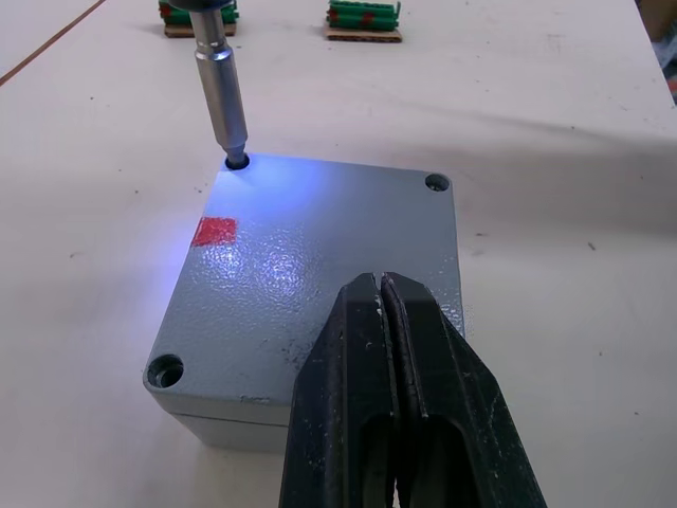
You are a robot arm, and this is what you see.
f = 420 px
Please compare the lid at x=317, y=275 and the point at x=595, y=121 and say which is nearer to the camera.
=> the lid at x=317, y=275
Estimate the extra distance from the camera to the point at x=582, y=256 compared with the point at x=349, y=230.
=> 68 millimeters
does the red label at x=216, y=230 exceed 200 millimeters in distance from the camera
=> no
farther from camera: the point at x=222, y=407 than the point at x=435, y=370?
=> yes
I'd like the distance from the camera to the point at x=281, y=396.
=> 90 millimeters
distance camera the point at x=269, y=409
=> 91 millimeters
